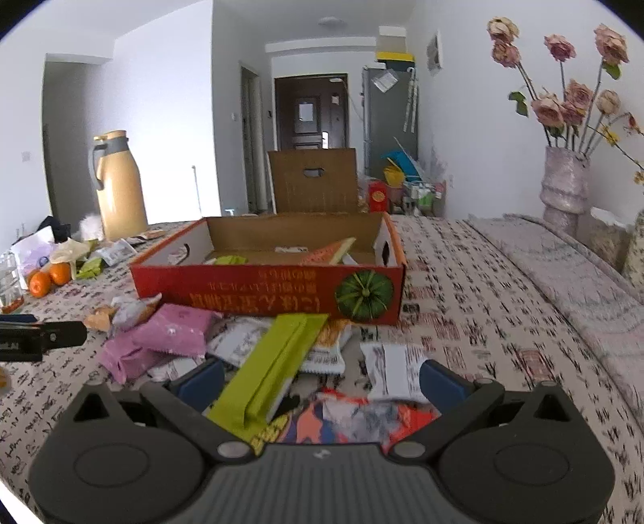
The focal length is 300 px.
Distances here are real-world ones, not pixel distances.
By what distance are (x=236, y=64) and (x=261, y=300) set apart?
3652 mm

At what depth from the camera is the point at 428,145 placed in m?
2.31

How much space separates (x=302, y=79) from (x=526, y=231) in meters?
4.71

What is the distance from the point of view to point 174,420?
0.06 m

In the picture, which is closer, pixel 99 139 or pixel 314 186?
pixel 99 139

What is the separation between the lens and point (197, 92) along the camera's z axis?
2241mm

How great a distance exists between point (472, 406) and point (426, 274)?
0.38 m

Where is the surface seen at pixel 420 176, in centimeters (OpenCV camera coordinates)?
(79.4, -93.2, 222.6)

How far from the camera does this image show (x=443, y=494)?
1.63 inches

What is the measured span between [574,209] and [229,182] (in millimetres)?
3110

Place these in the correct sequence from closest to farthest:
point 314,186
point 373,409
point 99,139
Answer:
point 373,409, point 99,139, point 314,186

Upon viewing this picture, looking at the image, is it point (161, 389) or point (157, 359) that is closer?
point (161, 389)

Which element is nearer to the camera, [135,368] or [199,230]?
[135,368]

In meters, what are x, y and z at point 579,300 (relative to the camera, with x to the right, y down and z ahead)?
(0.383, 0.013, 0.326)

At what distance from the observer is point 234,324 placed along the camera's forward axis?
0.29 meters

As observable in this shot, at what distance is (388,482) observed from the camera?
4.6 cm

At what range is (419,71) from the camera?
88.75 inches

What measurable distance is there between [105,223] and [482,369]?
2.939 feet

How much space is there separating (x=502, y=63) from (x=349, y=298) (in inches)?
25.42

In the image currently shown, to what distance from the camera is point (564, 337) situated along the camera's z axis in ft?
0.87

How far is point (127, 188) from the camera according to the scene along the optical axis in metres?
0.64

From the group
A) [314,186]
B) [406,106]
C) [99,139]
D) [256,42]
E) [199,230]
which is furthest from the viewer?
[256,42]

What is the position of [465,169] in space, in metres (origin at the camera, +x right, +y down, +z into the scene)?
(0.827, -0.701, 1.497)
